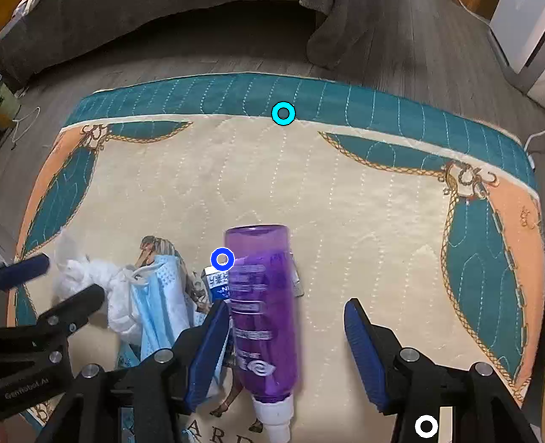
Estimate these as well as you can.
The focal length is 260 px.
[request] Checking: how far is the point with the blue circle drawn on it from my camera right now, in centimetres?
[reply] 16.2
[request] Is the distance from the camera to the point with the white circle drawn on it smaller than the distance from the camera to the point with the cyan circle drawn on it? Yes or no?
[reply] yes
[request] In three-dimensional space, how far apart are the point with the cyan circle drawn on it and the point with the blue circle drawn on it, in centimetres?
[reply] 11.2
